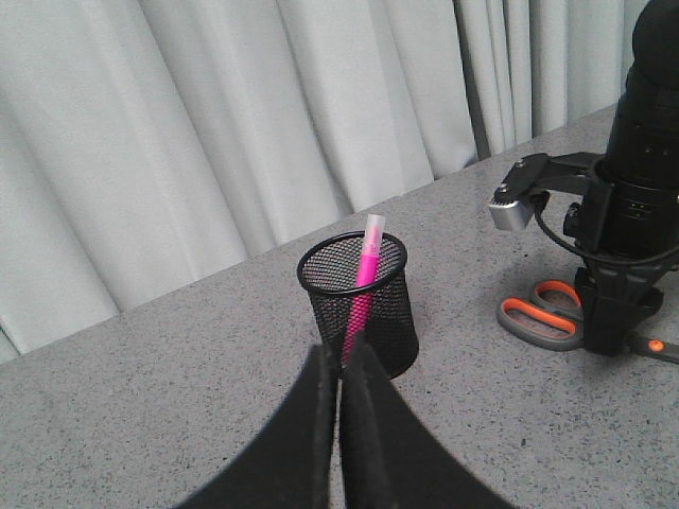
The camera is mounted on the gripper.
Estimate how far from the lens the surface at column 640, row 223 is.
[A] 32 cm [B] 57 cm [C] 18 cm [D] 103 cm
A
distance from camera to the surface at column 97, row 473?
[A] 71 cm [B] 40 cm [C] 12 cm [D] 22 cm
B
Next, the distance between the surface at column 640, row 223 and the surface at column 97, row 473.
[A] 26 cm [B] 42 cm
B
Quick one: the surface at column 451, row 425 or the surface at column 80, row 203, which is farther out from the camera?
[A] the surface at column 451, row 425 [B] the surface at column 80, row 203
B
